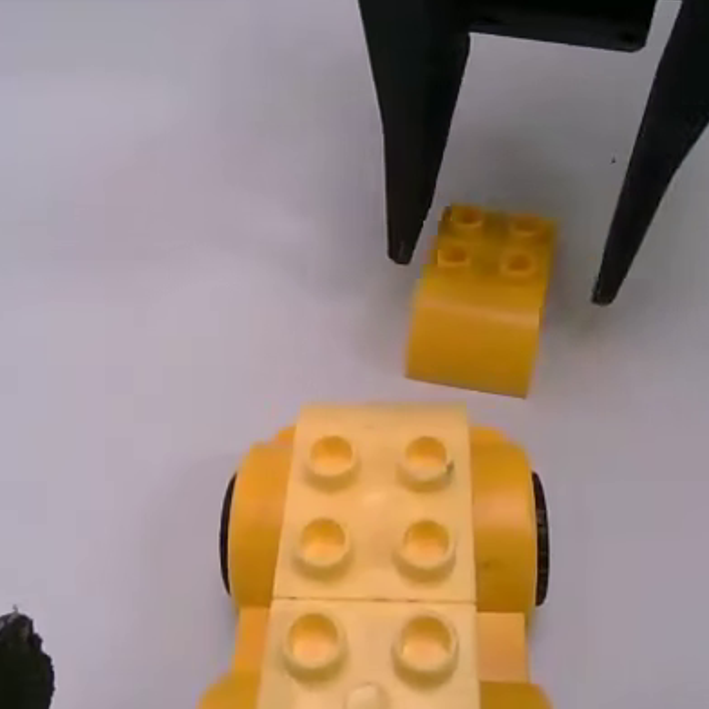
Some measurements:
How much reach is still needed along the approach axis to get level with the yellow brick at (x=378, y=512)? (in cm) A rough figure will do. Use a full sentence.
The forward distance from the fingertips along the tool axis to the yellow brick at (x=378, y=512) is 3 centimeters.
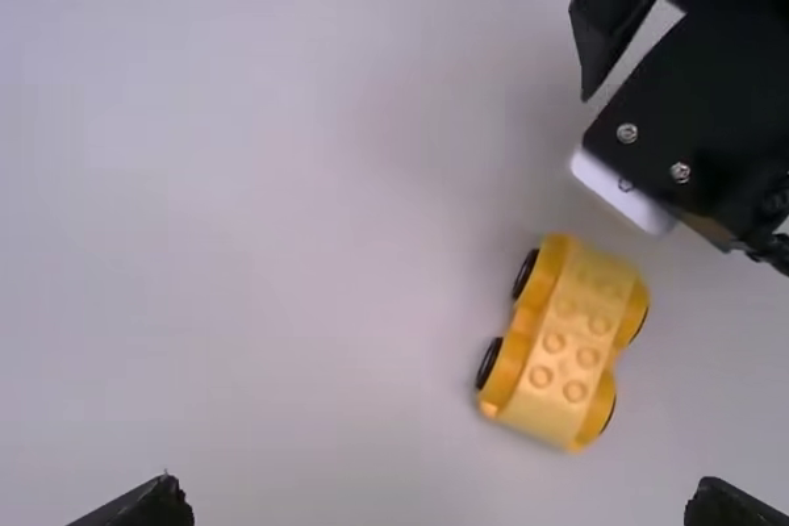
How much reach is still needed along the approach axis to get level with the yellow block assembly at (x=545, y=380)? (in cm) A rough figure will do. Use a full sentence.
The forward distance from the fingertips along the tool axis to the yellow block assembly at (x=545, y=380) is 12 centimeters.
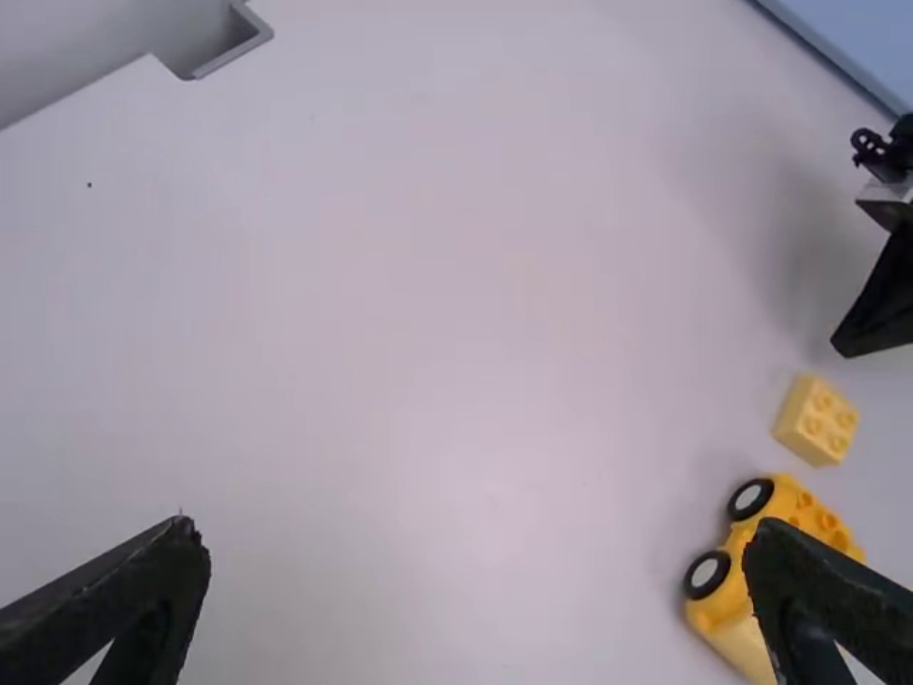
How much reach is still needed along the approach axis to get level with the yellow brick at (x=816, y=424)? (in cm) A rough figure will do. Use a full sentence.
The forward distance from the fingertips along the tool axis to the yellow brick at (x=816, y=424) is 19 centimeters.
